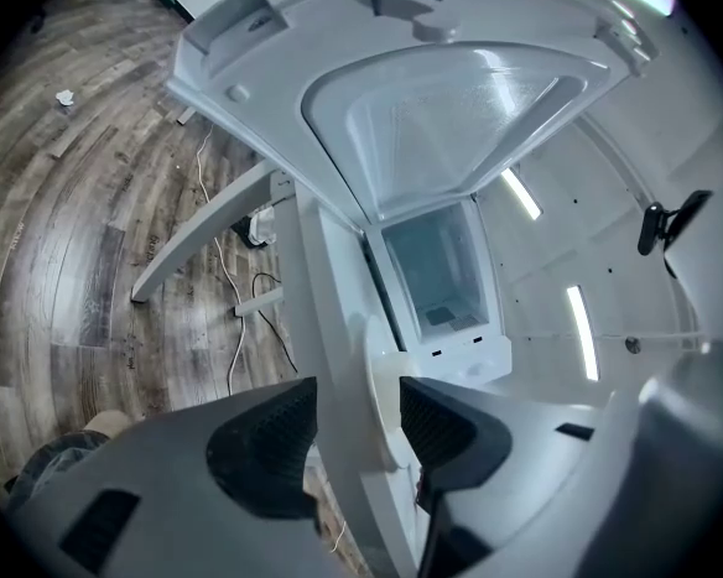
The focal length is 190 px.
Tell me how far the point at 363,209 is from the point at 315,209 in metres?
0.090

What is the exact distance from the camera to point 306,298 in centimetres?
18.1

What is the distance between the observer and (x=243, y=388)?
681mm

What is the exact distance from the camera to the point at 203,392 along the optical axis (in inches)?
21.07

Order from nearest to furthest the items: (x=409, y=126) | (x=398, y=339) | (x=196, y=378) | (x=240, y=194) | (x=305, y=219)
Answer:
1. (x=409, y=126)
2. (x=305, y=219)
3. (x=240, y=194)
4. (x=398, y=339)
5. (x=196, y=378)

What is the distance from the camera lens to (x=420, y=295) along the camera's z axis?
633 millimetres

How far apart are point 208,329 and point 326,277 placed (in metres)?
0.789

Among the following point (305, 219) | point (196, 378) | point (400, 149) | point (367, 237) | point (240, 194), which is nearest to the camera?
point (400, 149)

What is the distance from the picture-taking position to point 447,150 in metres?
0.146

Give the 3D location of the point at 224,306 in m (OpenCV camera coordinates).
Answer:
(-0.624, 0.082, 0.741)

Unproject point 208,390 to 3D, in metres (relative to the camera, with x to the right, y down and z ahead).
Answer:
(-0.589, 0.397, 0.552)

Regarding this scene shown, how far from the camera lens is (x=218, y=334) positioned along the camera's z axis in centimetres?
67.0

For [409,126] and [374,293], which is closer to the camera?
[409,126]

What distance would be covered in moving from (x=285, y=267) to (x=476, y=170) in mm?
277

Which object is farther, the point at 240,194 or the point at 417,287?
the point at 417,287

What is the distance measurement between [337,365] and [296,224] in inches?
6.33

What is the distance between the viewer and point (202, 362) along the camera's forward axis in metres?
0.574

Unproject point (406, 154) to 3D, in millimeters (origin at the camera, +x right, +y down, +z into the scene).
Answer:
(39, -117, 138)

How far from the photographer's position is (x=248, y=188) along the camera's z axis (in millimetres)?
251

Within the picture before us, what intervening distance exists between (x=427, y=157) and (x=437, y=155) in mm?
11

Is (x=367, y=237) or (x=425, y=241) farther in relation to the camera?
(x=425, y=241)

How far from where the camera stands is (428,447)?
82 mm

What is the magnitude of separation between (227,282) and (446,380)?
96.5 centimetres
